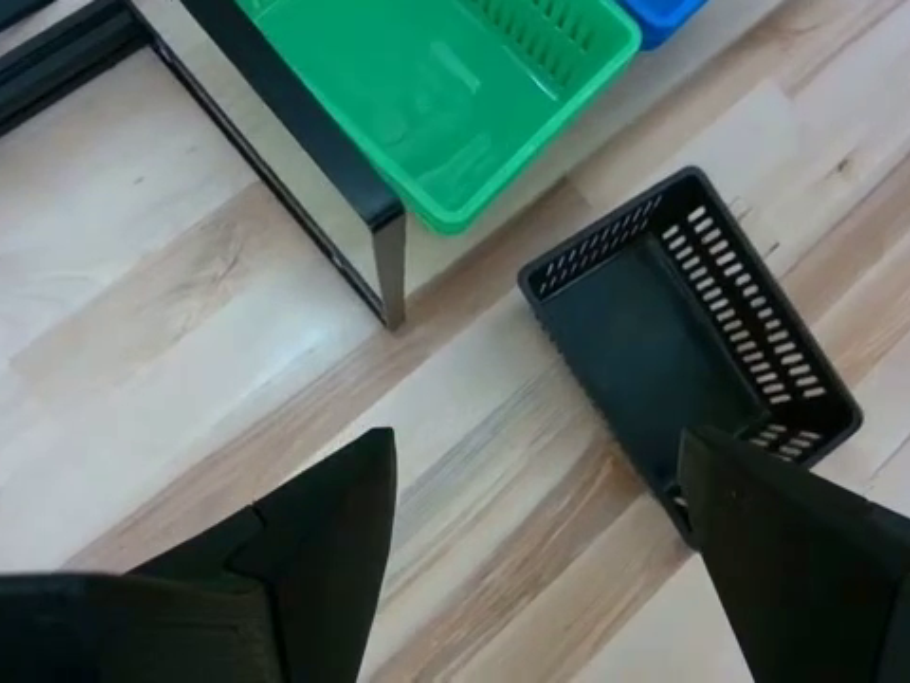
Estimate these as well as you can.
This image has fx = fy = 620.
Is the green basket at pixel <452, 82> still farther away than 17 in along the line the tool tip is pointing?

no

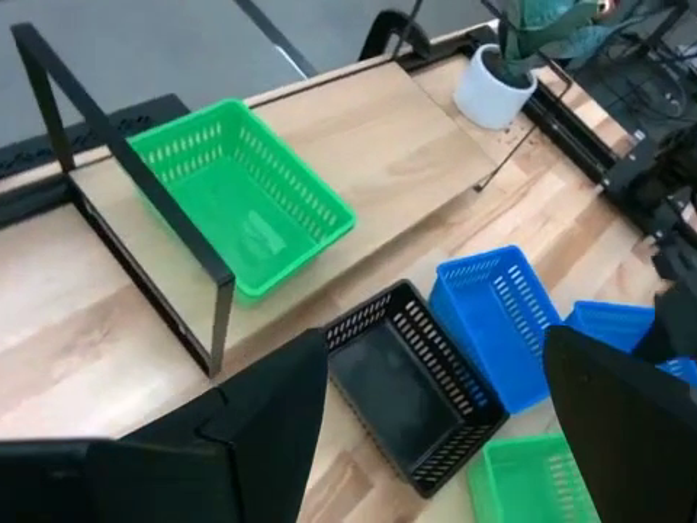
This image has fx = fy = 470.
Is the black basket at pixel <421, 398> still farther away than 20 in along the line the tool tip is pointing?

no

